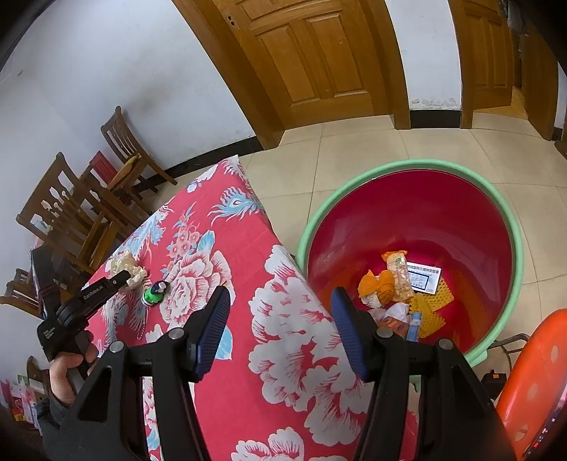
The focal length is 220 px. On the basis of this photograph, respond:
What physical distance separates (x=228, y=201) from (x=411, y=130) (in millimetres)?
1239

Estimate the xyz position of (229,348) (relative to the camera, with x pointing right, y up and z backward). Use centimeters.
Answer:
(-4.6, -10.0, -17.0)

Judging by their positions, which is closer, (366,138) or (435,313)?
(435,313)

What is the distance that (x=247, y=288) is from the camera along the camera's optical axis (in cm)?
20.0

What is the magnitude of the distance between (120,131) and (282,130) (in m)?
1.357

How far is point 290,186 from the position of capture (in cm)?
113.0

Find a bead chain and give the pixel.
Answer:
(153,292)

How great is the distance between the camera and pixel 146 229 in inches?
14.20

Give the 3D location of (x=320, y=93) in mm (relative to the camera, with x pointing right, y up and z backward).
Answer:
(254, 921, -1183)

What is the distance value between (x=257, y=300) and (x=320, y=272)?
107 mm

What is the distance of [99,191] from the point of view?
38.71 inches

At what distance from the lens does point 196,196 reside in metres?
0.343

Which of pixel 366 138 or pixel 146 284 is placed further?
pixel 366 138

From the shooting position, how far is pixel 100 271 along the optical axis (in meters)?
0.374

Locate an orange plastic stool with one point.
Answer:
(532,382)

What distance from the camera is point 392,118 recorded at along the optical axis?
1096 millimetres

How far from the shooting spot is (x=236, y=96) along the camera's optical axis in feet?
3.601

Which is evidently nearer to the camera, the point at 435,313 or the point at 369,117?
the point at 435,313

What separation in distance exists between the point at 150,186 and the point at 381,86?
7.096ft
